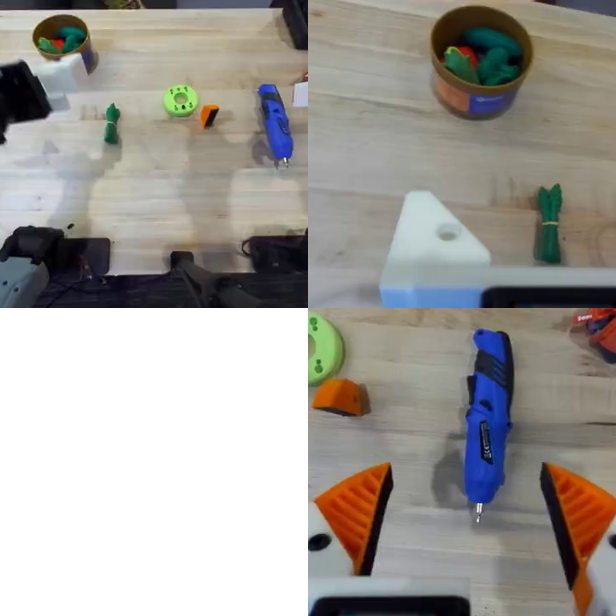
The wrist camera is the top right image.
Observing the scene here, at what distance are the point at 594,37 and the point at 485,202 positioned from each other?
0.387 metres

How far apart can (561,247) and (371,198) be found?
0.257m

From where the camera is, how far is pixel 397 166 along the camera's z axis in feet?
1.423

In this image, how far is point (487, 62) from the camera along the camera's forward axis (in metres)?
0.418

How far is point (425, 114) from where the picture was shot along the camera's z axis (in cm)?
47.1

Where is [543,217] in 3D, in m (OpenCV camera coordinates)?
(0.109, 0.085, 0.410)

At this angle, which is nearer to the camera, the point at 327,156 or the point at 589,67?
the point at 327,156

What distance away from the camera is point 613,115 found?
0.502 metres

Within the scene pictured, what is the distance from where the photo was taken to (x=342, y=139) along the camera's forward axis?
1.454ft

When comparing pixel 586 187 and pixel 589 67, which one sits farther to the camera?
pixel 589 67

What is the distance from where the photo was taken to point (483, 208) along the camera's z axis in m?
0.419

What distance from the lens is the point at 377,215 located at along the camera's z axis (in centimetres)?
40.4

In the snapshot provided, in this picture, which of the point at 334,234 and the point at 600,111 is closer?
the point at 334,234

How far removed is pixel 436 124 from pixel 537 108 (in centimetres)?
16.4

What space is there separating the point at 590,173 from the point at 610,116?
0.114 meters

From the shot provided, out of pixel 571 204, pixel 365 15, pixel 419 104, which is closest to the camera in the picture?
pixel 571 204

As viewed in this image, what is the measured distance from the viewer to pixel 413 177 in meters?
0.429

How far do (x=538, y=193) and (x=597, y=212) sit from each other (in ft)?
0.295

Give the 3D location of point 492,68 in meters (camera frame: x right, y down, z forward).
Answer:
(0.041, -0.116, 0.418)

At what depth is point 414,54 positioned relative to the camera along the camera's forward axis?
514 millimetres

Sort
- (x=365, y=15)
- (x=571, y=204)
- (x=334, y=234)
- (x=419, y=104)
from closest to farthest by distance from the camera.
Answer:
(x=334, y=234) < (x=571, y=204) < (x=419, y=104) < (x=365, y=15)

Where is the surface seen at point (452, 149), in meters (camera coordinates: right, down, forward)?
(-0.014, -0.007, 0.451)

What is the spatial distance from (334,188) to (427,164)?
121 mm
